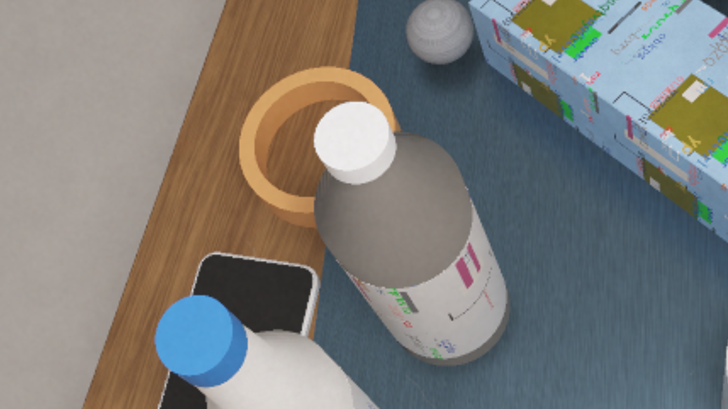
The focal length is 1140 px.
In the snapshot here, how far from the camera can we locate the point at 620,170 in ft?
2.116

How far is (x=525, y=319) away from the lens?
2.050 feet

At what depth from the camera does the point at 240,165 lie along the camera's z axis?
2.312 feet

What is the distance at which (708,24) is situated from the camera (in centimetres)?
59.2

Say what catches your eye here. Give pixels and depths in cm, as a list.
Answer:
- box (681, 92): 58.1 cm
- ball (440, 31): 66.4 cm
- bottle (408, 236): 48.0 cm

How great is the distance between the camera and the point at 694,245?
620mm

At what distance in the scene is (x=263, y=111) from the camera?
687 millimetres
